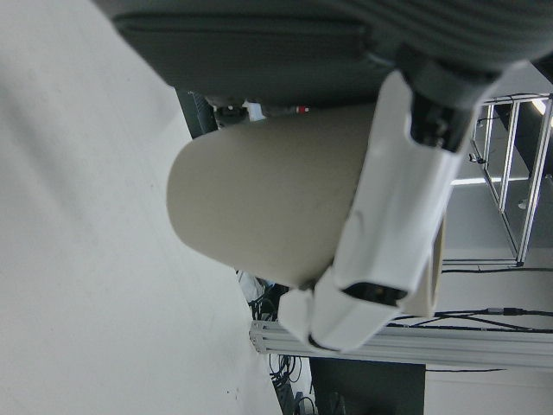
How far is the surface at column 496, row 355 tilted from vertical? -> 6 degrees
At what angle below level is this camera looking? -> 17 degrees
